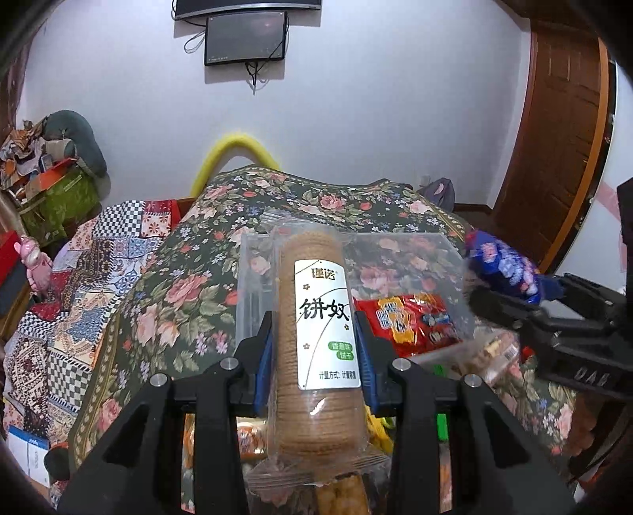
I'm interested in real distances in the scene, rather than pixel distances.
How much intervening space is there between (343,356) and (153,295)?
312mm

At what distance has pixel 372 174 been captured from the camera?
4.869 ft

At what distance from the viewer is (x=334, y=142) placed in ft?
4.259

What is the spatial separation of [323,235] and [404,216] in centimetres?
44.3

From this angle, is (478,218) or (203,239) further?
(478,218)

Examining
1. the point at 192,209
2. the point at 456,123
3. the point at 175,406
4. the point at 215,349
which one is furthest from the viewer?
the point at 456,123

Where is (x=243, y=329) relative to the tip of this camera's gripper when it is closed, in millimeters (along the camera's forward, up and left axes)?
(33, -18, 52)

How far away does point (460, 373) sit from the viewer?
0.215m

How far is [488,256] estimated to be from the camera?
10.7cm

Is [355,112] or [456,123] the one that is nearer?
[355,112]

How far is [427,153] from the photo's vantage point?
4.739ft

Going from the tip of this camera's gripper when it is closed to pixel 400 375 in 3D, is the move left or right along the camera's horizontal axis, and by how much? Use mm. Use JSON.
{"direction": "right", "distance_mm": 28}

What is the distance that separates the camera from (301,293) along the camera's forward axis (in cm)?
10.4

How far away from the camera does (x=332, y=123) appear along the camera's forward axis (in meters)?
1.221

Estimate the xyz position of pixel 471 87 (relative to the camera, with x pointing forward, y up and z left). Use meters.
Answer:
(1.130, 1.172, -1.081)

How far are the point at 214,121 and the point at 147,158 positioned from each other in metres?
0.459

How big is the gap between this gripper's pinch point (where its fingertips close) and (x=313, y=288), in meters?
0.033

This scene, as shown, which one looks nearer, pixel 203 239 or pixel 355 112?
pixel 203 239

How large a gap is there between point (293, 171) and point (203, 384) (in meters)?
1.413

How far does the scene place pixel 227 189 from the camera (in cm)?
48.4

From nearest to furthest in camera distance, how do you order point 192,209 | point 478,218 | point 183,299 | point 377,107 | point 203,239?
1. point 183,299
2. point 203,239
3. point 192,209
4. point 377,107
5. point 478,218

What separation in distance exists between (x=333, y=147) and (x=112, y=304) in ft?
4.292

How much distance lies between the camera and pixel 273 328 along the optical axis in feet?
0.334

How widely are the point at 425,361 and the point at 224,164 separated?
1361mm

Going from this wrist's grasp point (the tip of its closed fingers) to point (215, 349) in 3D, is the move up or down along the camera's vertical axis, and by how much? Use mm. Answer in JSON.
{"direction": "down", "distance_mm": 61}

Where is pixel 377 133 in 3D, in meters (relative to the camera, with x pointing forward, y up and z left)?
(1.305, 0.735, -0.365)

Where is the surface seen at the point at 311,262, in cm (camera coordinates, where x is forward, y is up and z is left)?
(11.4, -0.3, 0.3)
